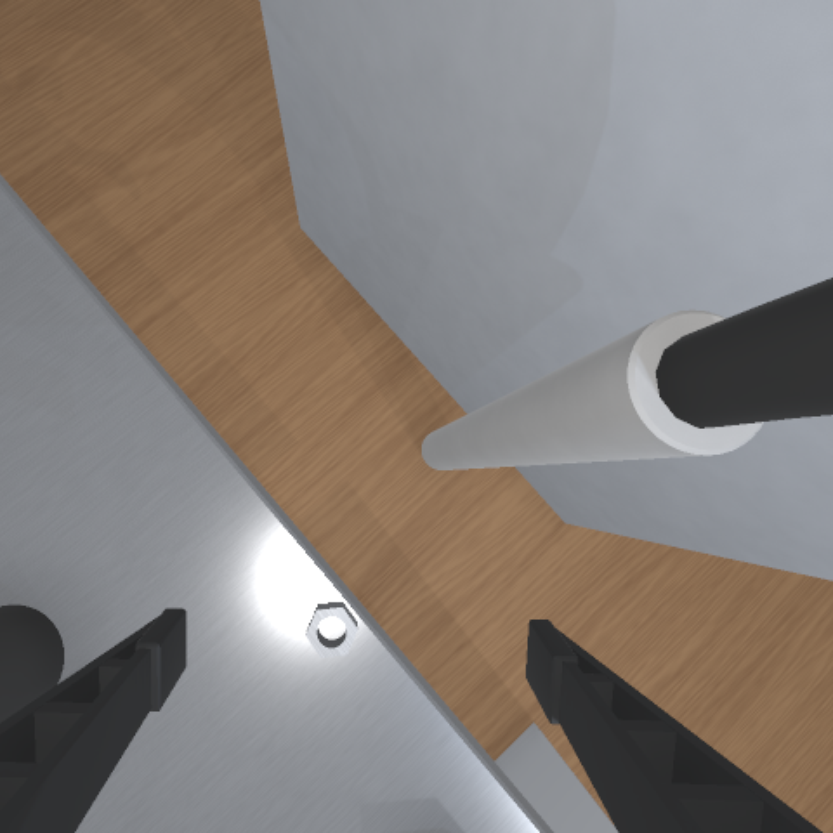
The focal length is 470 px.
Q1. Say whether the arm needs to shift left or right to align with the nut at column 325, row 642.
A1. left

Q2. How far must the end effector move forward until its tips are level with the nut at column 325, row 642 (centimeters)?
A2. 12.8 cm

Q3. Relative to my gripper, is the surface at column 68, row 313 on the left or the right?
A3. left

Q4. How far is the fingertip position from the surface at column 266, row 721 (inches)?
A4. 7.2 in

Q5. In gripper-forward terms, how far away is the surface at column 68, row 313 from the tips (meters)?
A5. 0.171 m

